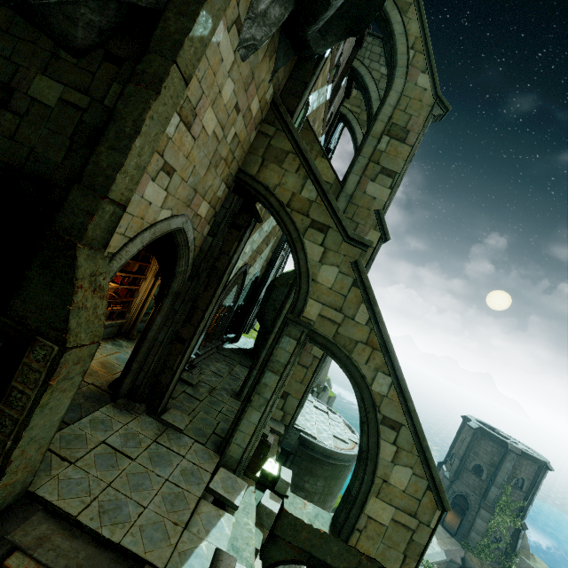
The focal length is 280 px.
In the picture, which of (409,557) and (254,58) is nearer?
(254,58)

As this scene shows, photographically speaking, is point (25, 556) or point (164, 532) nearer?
point (25, 556)

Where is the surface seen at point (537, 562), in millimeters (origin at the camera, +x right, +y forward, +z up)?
(24465, 27422, -26865)

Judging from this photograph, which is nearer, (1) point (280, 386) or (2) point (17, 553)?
(2) point (17, 553)

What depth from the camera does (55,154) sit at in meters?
4.72

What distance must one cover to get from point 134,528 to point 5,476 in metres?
2.34

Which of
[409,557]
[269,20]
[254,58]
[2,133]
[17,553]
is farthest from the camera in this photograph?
[409,557]

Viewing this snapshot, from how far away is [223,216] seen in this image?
859cm

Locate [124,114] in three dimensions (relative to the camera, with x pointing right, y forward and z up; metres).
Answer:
(-2.55, 4.55, 2.71)

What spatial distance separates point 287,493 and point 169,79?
10.6m

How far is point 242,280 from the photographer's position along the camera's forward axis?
16.1 m

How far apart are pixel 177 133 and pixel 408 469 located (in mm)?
9983

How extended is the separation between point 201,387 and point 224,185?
8.25 metres

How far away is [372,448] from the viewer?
26.2 feet

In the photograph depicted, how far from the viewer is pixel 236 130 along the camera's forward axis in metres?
7.37

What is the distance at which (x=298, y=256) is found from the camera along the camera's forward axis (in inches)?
328

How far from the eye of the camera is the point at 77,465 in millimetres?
5926

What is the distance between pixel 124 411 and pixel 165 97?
808 centimetres

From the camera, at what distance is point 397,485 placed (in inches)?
310

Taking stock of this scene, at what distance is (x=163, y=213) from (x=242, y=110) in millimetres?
3458

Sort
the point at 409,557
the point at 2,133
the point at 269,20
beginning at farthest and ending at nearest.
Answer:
the point at 409,557
the point at 269,20
the point at 2,133

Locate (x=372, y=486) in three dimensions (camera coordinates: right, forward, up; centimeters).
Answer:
(246, 790, -564)

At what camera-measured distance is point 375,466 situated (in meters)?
7.94
